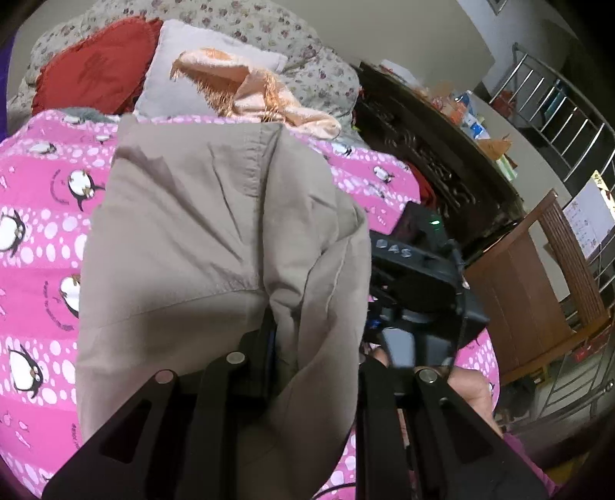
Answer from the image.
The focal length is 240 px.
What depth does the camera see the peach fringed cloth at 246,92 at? 18.2 inches
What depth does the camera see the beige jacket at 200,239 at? 5.3 inches
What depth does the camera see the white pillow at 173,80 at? 16.1 inches
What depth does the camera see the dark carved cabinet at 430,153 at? 28.2 inches
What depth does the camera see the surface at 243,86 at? 17.1 inches
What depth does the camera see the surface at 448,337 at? 4.8 inches
